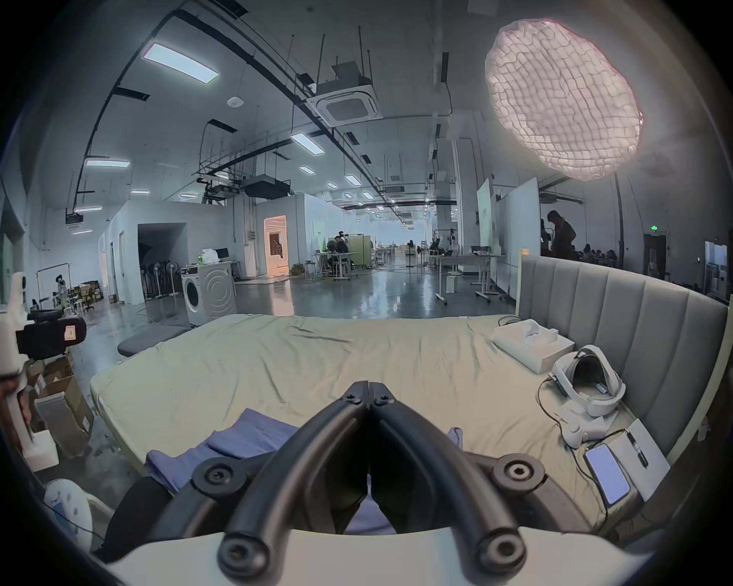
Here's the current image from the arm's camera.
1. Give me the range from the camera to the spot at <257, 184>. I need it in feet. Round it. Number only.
20
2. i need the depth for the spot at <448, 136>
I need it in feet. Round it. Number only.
13
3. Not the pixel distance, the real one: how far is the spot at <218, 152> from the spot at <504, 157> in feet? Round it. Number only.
31
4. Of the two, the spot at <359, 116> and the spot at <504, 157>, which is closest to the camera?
spot at <359, 116>
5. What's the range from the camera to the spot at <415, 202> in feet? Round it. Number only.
23
